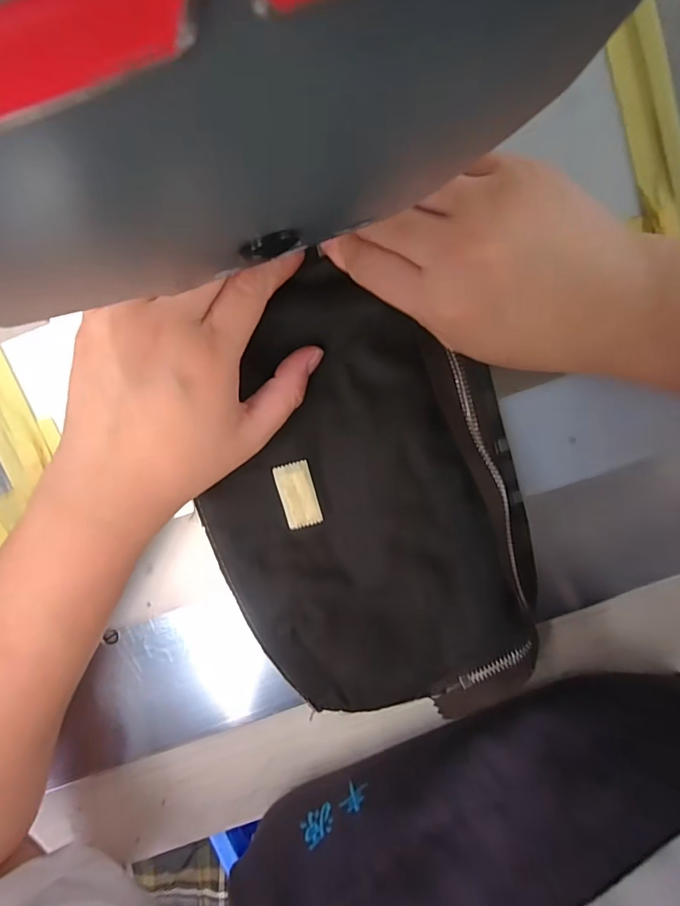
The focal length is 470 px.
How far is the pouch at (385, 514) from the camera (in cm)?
24.1
